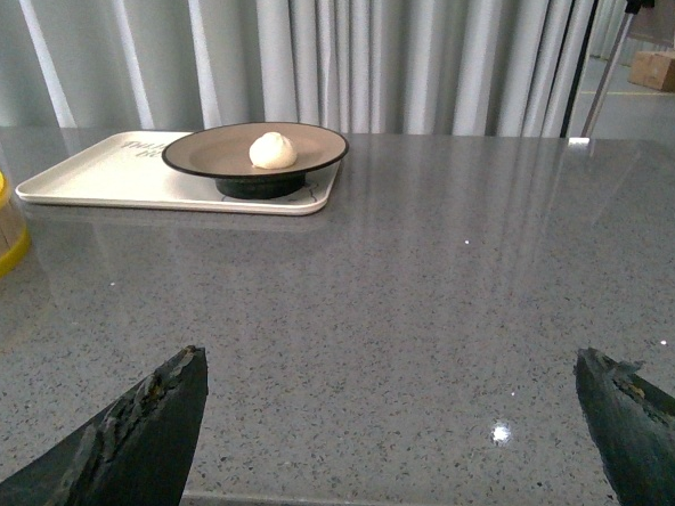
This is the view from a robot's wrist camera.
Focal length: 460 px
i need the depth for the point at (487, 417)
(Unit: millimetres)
261 millimetres
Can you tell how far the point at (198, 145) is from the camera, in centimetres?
59.9 centimetres
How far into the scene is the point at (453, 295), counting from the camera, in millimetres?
369 millimetres
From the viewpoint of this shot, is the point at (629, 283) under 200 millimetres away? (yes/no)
No
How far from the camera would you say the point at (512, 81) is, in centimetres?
74.0 centimetres
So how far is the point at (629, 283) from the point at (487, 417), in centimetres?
21.6 centimetres
